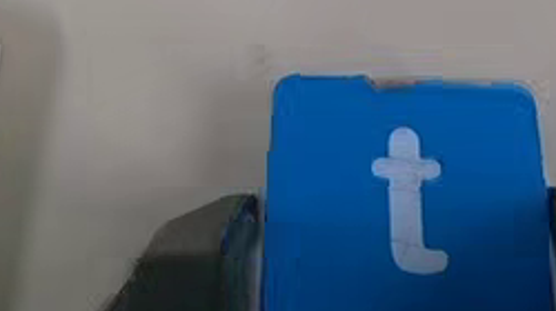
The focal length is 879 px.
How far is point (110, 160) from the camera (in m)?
0.119
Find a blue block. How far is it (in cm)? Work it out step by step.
Position in the image: (410, 214)
Edge pixels: (268, 213), (547, 225)
Apparent size = √((547 - 268)² + (225 - 213)²) = 279 px
True size ≈ 3.2 cm
Depth = focal length × true size / apparent size = 879 × 3.2 / 279 = 10.1 cm
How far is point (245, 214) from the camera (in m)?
0.098
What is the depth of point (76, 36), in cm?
12.9
